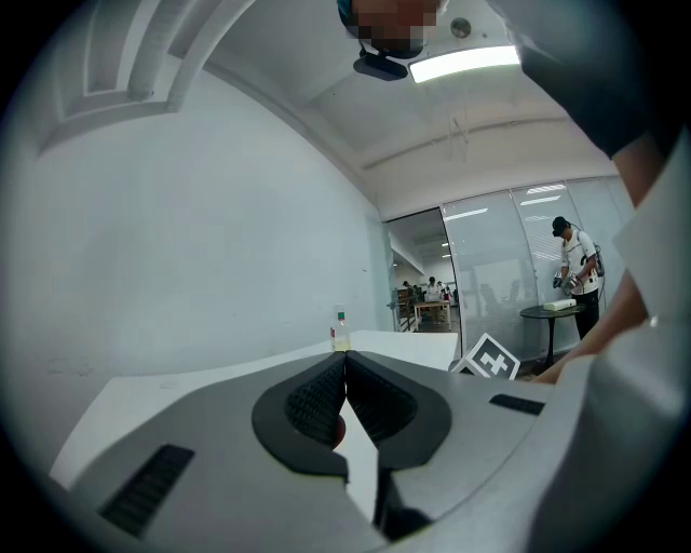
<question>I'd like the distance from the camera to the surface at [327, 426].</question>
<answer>Its depth is about 7.8 centimetres.</answer>
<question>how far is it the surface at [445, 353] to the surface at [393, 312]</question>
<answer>Roughly 188.1 centimetres in a straight line.</answer>
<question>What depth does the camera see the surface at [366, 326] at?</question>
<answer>Roughly 157.3 centimetres from the viewpoint.</answer>
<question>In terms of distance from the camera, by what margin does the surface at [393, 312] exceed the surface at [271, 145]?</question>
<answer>147.4 centimetres, approximately.</answer>
